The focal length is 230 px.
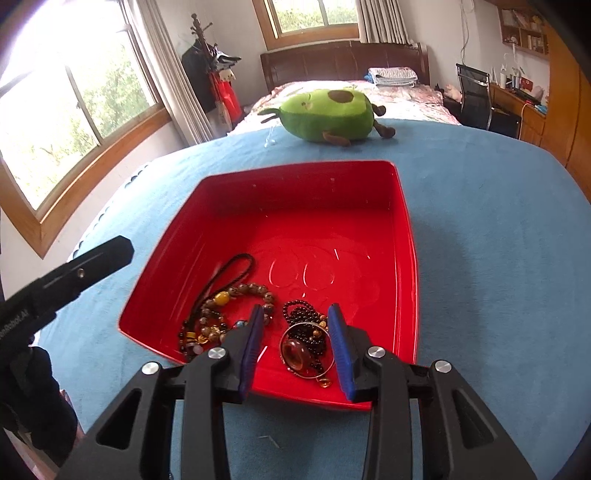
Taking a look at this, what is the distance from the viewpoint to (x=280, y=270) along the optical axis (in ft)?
0.807

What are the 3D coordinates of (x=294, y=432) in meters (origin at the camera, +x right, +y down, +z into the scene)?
(-0.001, 0.146, 0.141)

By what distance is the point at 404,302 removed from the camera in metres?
0.164

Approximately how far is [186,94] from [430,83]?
244.7cm

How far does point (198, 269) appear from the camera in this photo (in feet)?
0.894

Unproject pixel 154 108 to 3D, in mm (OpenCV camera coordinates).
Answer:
(-1181, -1208, 1349)

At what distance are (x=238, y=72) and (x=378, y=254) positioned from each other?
2798mm

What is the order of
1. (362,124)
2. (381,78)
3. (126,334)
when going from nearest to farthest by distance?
(126,334), (362,124), (381,78)

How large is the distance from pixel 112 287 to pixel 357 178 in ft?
1.365

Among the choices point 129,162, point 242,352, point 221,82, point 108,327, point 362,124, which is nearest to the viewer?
point 242,352

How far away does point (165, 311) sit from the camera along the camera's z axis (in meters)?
0.226

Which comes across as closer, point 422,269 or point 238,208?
point 422,269

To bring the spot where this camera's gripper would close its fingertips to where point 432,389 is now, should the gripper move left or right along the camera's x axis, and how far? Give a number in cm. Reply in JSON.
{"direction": "right", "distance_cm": 4.6}

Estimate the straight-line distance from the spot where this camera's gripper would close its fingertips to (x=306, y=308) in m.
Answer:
0.073

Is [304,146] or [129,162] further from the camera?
[129,162]

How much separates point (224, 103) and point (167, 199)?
1912mm

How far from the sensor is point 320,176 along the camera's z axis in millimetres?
255

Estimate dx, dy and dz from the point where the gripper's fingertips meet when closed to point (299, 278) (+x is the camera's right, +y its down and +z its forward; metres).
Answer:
(0.003, -0.009, 0.105)

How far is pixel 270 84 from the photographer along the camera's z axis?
2.043 metres

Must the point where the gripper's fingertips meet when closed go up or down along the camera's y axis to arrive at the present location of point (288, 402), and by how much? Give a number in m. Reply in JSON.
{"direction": "down", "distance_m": 0.088}

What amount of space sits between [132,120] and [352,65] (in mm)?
2139

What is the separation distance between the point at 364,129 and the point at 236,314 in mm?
366

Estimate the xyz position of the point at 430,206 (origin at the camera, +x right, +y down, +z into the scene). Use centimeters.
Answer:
(17.3, -5.8, 25.1)

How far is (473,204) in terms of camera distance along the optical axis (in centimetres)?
23.6

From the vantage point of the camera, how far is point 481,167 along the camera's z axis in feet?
0.912

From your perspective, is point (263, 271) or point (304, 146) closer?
point (263, 271)

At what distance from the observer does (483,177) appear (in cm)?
26.2
